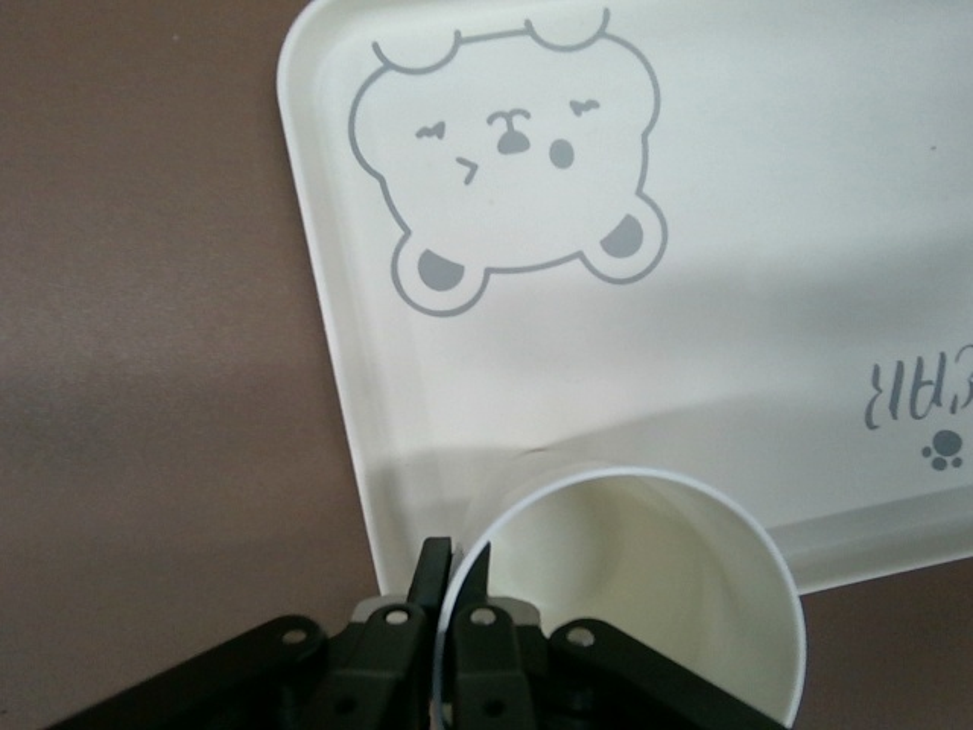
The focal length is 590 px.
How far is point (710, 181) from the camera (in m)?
0.201
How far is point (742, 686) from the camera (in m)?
0.148
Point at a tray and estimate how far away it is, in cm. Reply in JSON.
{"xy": [660, 234], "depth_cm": 20.1}
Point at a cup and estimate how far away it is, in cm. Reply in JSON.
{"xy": [640, 548], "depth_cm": 19.4}
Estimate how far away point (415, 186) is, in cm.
19.2
